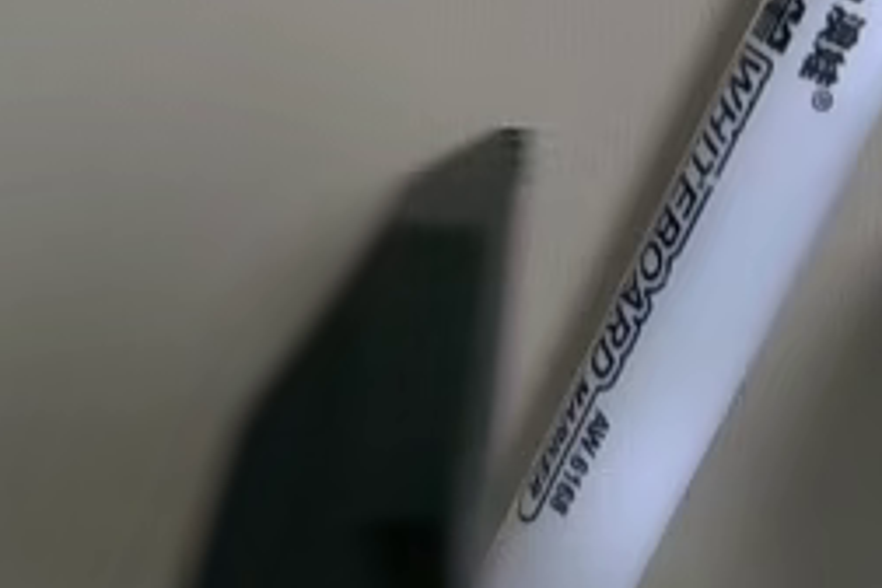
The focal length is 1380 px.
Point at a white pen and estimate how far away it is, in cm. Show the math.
Position in the image: (764, 180)
Edges: (700, 120), (837, 189)
Span in the image = sqrt((837 - 700)**2 + (189 - 120)**2) = 153 px
True span ~ 1.4 cm
Depth = focal length * true span / span in the image = 1380 * 1.4 / 153 = 12.6 cm
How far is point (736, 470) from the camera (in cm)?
14.4
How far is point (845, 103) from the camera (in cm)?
12.6
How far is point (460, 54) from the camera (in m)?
0.14
